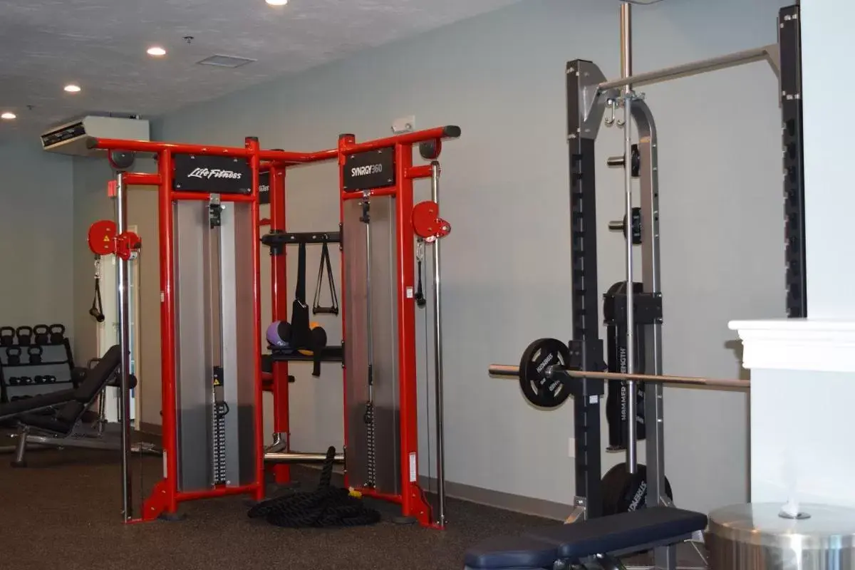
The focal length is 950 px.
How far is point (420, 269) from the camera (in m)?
5.121
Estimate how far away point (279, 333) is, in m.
5.496
